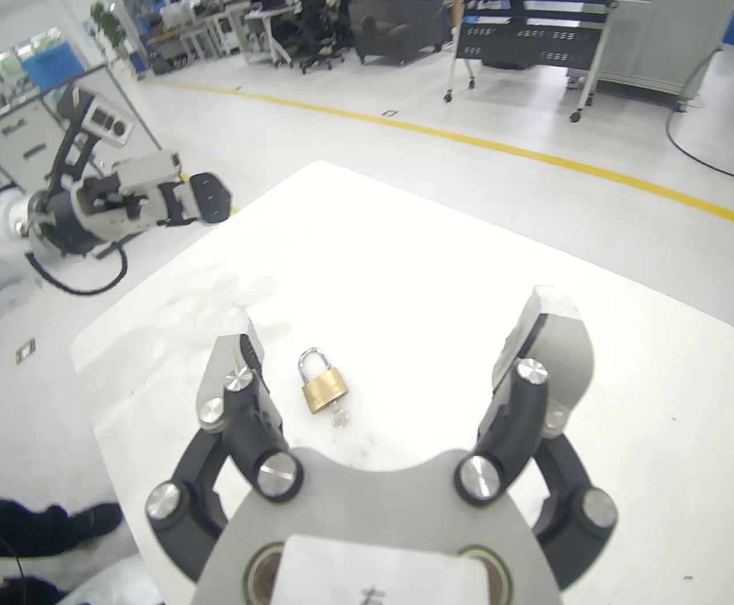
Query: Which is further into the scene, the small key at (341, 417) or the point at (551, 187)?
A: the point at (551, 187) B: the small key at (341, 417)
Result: A: the point at (551, 187)
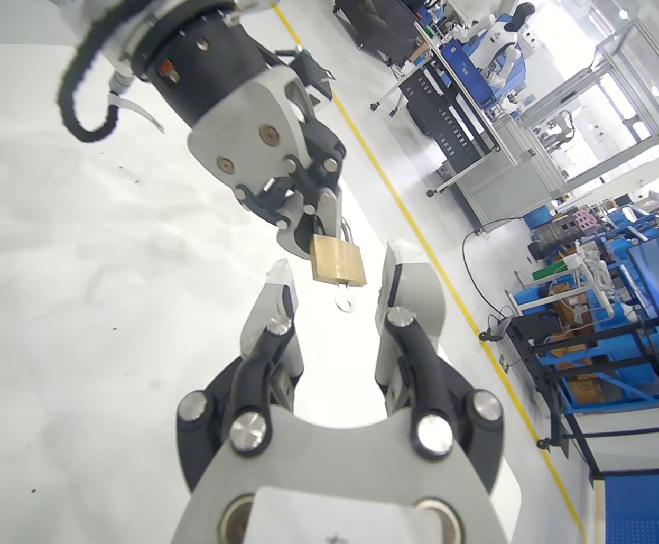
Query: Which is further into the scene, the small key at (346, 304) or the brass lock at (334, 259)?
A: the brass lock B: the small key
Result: B: the small key
